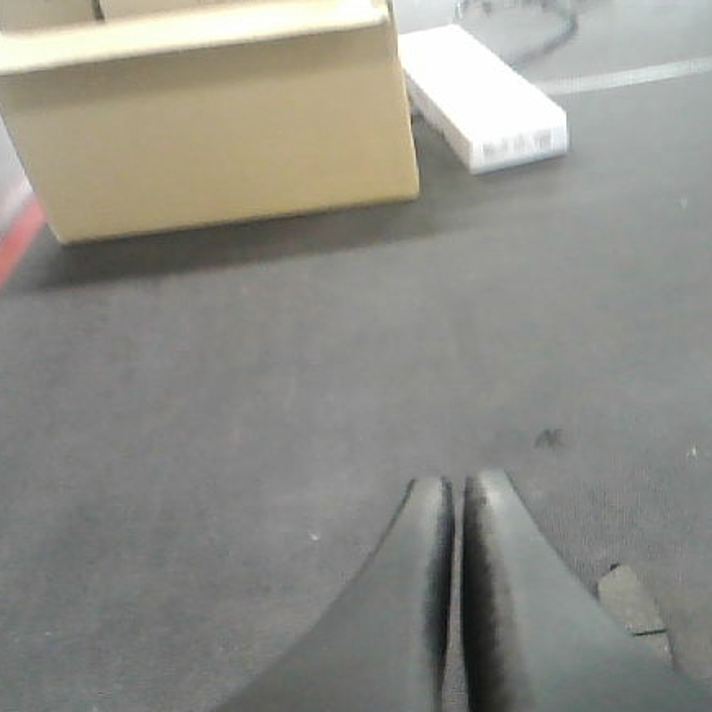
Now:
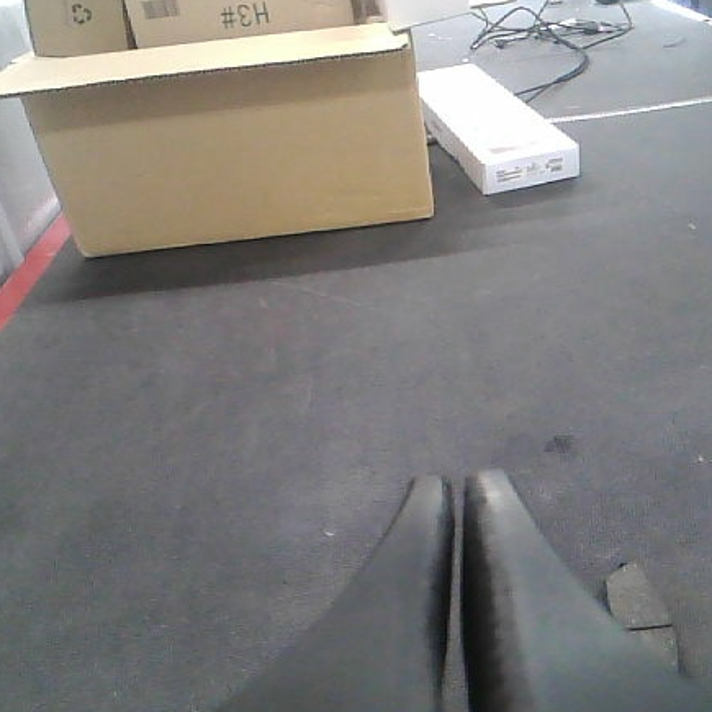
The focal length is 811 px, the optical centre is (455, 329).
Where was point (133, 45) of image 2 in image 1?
[100, 17]
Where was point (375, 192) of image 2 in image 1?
[358, 171]
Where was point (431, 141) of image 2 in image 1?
[415, 116]
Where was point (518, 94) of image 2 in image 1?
[505, 58]
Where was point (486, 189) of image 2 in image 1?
[473, 165]
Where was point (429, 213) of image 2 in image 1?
[414, 193]
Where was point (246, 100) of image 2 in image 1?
[221, 78]
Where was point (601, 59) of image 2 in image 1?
[590, 24]
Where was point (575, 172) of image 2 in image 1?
[563, 146]
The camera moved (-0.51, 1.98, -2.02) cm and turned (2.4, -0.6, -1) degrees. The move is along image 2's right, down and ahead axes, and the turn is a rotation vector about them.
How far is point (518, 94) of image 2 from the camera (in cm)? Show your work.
In image 1: (505, 58)
Lens distortion: small
With the camera's turn undone = (505, 58) rotated by (-2.4, 0.6, 1) degrees = (517, 96)
Parallax in y = 96 - 94 = 2 px, too small to triangulate
Depth ≈ 151.7 cm
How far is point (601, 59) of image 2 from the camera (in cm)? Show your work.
In image 1: (590, 24)
Lens distortion: small
With the camera's turn undone = (590, 24) rotated by (-2.4, 0.6, 1) degrees = (602, 64)
Parallax in y = 64 - 59 = 5 px, too small to triangulate
Depth ≈ 170.1 cm
